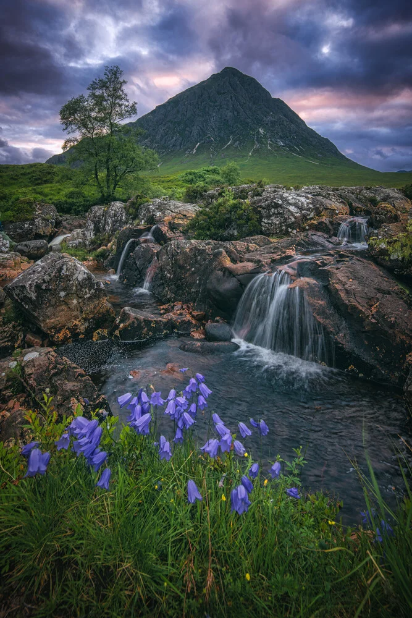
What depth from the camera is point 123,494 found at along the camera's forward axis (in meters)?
2.26

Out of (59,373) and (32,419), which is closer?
(32,419)

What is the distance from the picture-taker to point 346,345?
909cm

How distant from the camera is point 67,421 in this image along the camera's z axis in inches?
118

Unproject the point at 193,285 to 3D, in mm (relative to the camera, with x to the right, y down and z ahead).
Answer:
(-680, -1309, 14789)

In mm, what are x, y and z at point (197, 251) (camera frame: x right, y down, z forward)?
(-498, -3291, 15469)

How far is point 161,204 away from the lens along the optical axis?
24.1m

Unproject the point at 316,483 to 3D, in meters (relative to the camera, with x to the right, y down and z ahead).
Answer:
(2.08, 3.29, 5.06)

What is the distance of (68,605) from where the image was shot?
1.82 m

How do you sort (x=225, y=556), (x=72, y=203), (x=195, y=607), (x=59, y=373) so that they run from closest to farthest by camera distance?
(x=195, y=607), (x=225, y=556), (x=59, y=373), (x=72, y=203)

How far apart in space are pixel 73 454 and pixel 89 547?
952 mm

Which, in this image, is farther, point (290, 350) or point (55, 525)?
point (290, 350)

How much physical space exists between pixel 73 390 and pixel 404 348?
30.6 feet

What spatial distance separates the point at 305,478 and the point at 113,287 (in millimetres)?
16460

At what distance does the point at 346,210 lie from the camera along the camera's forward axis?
2100 cm

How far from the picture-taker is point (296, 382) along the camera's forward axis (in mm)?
8617

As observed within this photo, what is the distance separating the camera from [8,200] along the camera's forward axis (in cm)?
4006

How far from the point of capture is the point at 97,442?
2223 millimetres

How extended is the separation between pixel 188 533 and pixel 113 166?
36.3m

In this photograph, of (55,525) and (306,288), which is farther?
(306,288)

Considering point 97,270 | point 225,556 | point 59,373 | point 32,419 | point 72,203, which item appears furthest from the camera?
point 72,203

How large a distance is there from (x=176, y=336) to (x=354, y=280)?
24.6 ft

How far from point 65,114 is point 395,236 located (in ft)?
115
